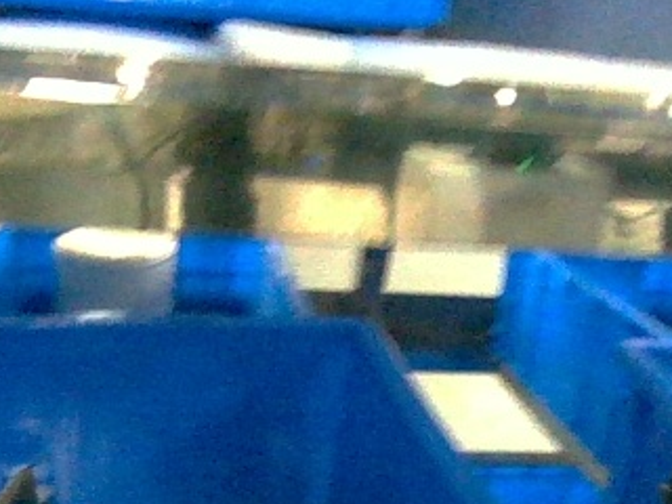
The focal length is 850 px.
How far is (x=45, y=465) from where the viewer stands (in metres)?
0.65

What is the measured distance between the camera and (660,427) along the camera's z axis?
0.67 m

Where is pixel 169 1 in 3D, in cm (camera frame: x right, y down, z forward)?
(-12.6, -18.6, 64.5)

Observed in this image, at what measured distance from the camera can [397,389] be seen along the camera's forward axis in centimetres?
58.5

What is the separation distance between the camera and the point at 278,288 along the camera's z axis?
0.84 metres

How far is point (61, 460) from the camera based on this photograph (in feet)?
2.17

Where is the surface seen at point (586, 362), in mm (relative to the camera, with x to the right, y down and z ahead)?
(260, 117, 899)

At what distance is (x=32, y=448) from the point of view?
65.3cm

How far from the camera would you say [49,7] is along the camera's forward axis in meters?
0.64

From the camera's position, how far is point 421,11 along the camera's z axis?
2.198ft

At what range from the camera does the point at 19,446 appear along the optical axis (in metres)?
0.65
